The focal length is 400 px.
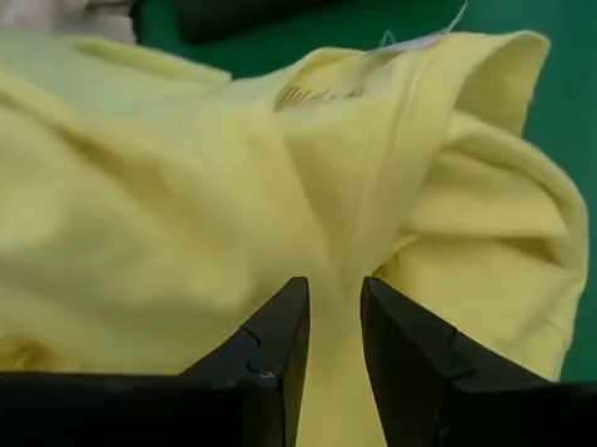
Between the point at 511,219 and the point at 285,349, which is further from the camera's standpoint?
the point at 511,219

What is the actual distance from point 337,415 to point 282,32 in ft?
1.098

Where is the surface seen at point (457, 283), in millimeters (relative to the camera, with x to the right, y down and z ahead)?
(65, 25, 166)

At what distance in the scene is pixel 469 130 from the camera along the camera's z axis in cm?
15.1

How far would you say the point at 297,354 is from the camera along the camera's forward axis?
0.074 meters

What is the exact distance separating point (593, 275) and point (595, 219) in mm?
35

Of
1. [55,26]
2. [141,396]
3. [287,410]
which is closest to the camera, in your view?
[141,396]

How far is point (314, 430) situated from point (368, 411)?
2.2cm

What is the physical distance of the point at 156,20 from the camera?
424 millimetres

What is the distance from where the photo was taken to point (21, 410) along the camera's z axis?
0.114 feet

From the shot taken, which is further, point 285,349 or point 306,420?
point 306,420

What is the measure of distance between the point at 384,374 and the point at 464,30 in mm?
334

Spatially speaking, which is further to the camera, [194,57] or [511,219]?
[194,57]

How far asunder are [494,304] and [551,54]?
0.756 ft

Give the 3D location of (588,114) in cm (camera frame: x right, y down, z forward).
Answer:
(17.9, -6.7, 25.2)

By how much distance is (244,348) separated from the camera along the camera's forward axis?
0.216 ft

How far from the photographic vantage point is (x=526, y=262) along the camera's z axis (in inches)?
6.71

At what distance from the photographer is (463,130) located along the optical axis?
0.151 meters

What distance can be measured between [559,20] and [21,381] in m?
0.406

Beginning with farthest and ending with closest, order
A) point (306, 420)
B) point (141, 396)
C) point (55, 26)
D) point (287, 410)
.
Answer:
point (55, 26), point (306, 420), point (287, 410), point (141, 396)

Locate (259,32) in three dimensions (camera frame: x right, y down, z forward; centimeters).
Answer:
(-3.7, -18.0, 37.9)

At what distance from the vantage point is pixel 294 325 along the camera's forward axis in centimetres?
7.5

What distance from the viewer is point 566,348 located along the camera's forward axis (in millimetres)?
164
